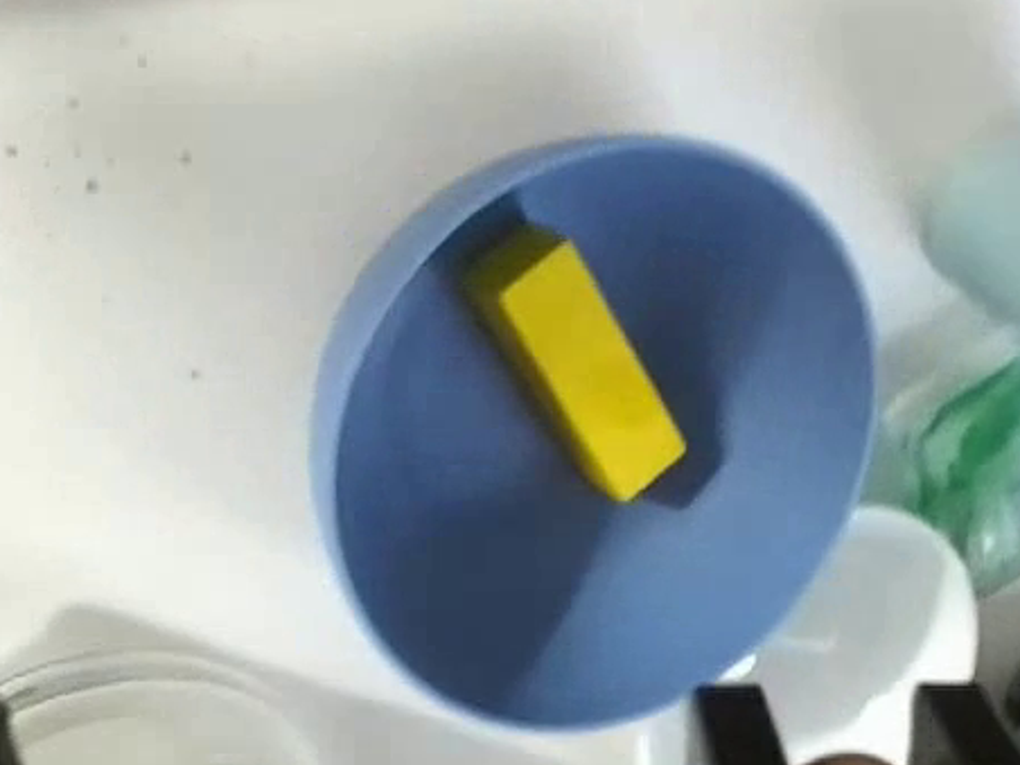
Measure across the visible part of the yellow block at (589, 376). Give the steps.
Physical size ≈ 8.7 cm
Opposite edges: (501, 241), (654, 476)
Size in pixels = sqrt((654 - 501)^2 + (476 - 241)^2) = 280 px
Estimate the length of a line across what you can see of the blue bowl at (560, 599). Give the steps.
Physical size ≈ 16.4 cm
Opposite edges: (592, 141), (592, 725)
Size in pixels = 725 - 141 = 584 px
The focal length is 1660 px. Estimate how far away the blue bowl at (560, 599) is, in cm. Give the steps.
Depth = focal length * physical size / size in pixels = 1660 * 16.4 / 584 = 46.6 cm
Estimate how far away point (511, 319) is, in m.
0.470
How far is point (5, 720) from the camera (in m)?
0.441
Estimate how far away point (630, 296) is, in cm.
50.3
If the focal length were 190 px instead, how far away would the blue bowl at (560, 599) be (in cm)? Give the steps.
Depth = focal length * physical size / size in pixels = 190 * 16.4 / 584 = 5.3 cm
